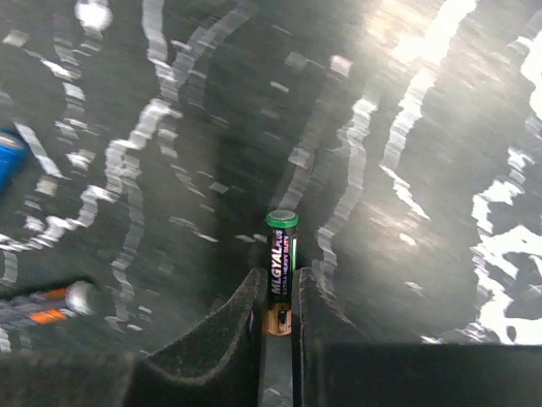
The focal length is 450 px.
camera to point (508, 247) distance pls
Use inches. roughly 5.6 inches
Say the depth of the green-capped battery seen at (281, 244). Use inches. roughly 5.5 inches
The dark battery seen at (31, 306) and the black marbled table seen at (506, 97): distance (inches)? roughly 6.5 inches
From this vantage point, how far off is the dark battery seen at (31, 306) (inches)? roughly 6.0 inches
How far away does the black marbled table seen at (506, 97) sit from the point where this was shot (inches)? roughly 5.0 inches
Distance from camera to point (248, 103): does it exceed 2.7 inches? Yes or no? yes
the depth at point (534, 113) (inches)? roughly 5.0 inches
What's the distance from my viewpoint to point (253, 283) (inches)? roughly 4.9 inches
